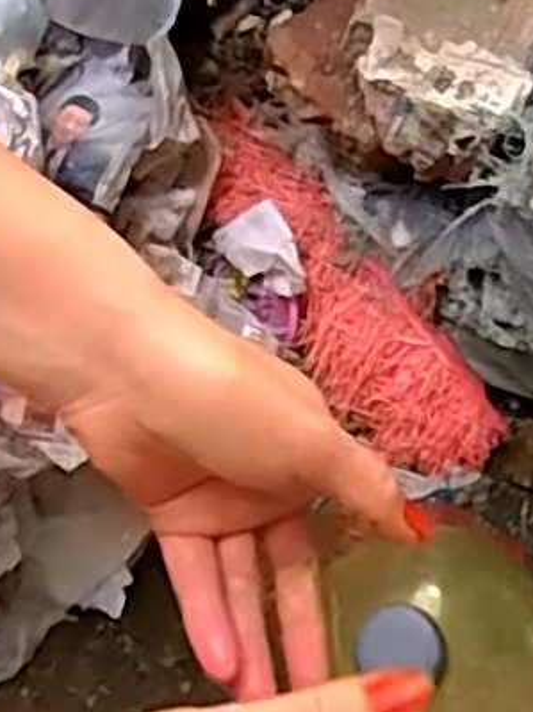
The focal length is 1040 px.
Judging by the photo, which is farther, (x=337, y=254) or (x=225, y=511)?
(x=337, y=254)

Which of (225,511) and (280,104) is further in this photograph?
(280,104)

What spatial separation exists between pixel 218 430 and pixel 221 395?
0.040 ft

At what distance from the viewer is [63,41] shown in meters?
0.61

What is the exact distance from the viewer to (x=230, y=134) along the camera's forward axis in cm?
65.3

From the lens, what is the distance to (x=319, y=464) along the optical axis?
347 mm

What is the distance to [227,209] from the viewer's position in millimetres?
657

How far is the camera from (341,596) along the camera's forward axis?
399 millimetres

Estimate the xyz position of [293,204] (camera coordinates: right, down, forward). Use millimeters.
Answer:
(17, -95, 646)

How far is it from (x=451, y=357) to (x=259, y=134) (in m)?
0.19

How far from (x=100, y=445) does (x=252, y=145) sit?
344 millimetres

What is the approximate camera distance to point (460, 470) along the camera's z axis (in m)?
0.64

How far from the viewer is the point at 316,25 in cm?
59.1

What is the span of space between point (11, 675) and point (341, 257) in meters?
0.31

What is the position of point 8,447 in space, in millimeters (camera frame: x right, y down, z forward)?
(-125, 43, 512)

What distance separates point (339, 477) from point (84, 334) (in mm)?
97

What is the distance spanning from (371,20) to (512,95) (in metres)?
0.08

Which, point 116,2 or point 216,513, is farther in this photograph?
point 116,2

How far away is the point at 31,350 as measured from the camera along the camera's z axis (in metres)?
0.33

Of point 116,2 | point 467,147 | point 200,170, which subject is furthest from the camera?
point 200,170

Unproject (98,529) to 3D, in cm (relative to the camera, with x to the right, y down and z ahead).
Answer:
(-9.6, 9.9, 61.1)

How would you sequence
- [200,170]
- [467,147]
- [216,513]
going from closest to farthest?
[216,513] → [467,147] → [200,170]

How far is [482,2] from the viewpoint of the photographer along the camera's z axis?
53.1 centimetres
